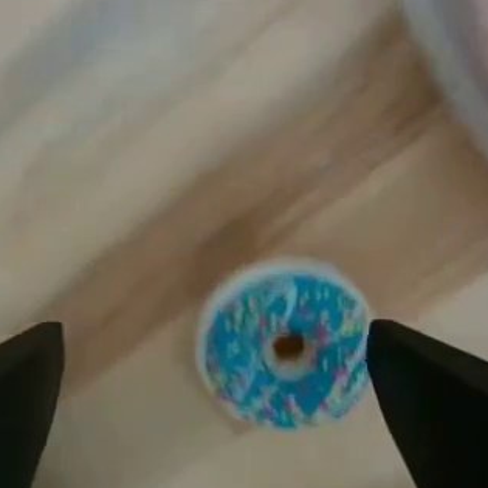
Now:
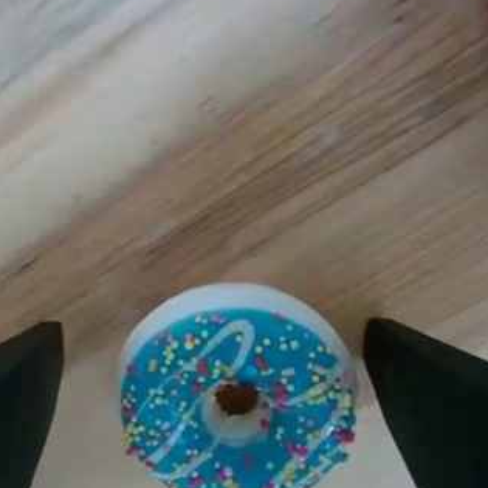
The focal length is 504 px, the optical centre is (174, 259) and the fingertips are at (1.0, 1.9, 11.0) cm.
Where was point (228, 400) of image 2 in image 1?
[283, 348]
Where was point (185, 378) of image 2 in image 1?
[252, 332]
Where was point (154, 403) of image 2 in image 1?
[232, 354]
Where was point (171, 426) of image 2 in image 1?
[247, 371]
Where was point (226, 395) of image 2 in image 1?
[281, 345]
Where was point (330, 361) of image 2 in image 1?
[353, 303]
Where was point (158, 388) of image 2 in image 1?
[234, 342]
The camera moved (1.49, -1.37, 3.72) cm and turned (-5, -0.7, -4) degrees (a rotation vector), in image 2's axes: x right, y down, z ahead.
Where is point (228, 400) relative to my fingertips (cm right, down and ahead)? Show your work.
Match in image 1: (283, 348)
Lens distortion: small
With the camera's turn undone = (283, 348) rotated by (5, 0.7, 4) degrees = (283, 311)
Disparity in y = 311 - 400 = -89 px
Pixels from centre = 311 - 259 = 52 px
Depth = (focal length · move down - pixels from centre · move ahead) / disparity = (504 · (-1.37) - 52 · 3.72) / (-89) = (-690.48 - 193.44) / (-89) = -883.92 / (-89) = 9.9 cm
Right of the camera = (x - centre x) · depth / focal length = (228 - 174) · 9.9 / 504 = 1.1 cm
Down from the camera = (y - centre y) · depth / focal length = (400 - 259) · 9.9 / 504 = 2.8 cm
From the fingertips = (right, down, depth) - fingertips = (1.1, 2.8, 9.9) - (1.0, 1.9, 11.0) = (0.1, 0.9, -1.1) cm
Would closing now pinch that exact spot? yes
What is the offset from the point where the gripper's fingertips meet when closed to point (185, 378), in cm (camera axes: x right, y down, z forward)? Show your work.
Match in image 1: (252, 332)
Lens distortion: small
With the camera's turn undone = (252, 332) rotated by (5, 0.7, 4) degrees = (254, 293)
Disparity in y = 293 - 378 = -85 px
Pixels from centre = 293 - 259 = 34 px
Depth = (focal length · move down - pixels from centre · move ahead) / disparity = (504 · (-1.37) - 34 · 3.72) / (-85) = (-690.48 - 126.48) / (-85) = -816.96 / (-85) = 9.6 cm
Right of the camera = (x - centre x) · depth / focal length = (185 - 174) · 9.6 / 504 = 0.2 cm
Down from the camera = (y - centre y) · depth / focal length = (378 - 259) · 9.6 / 504 = 2.3 cm
From the fingertips = (right, down, depth) - fingertips = (0.2, 2.3, 9.6) - (1.0, 1.9, 11.0) = (-0.8, 0.4, -1.4) cm
Would closing now pinch that exact spot? yes
